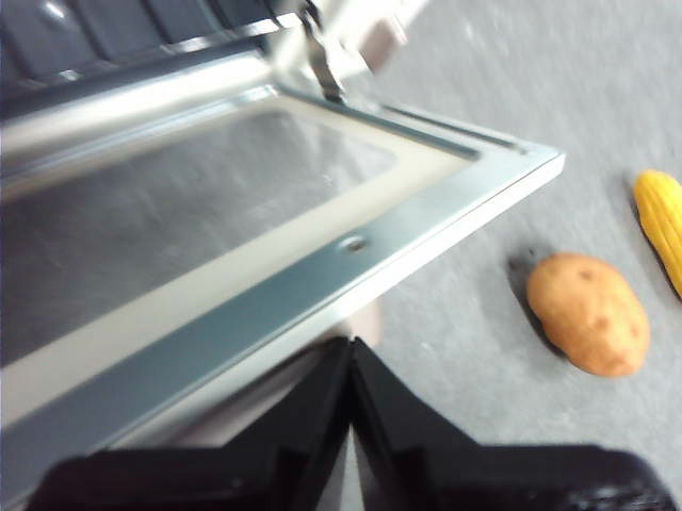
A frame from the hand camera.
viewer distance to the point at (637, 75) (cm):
50
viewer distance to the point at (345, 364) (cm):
11
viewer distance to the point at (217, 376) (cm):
11
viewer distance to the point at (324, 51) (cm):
23
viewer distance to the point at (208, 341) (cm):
12
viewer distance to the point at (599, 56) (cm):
48
